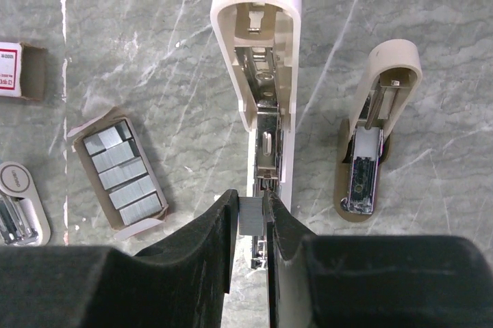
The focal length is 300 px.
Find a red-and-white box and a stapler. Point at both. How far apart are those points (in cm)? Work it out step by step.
Red-and-white box: pixel (5, 64), depth ~ 19.9 cm
Stapler: pixel (390, 80), depth ~ 13.3 cm
Gap across the image ~ 23.3 cm
Depth gap = 19.9 - 13.3 = 6.6 cm
Total distance = sqrt(gap across the image**2 + depth gap**2) = sqrt(23.3**2 + 6.6**2) = 24.2 cm
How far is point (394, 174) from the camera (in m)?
0.20
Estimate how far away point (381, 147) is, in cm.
17.4
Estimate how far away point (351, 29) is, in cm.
19.1
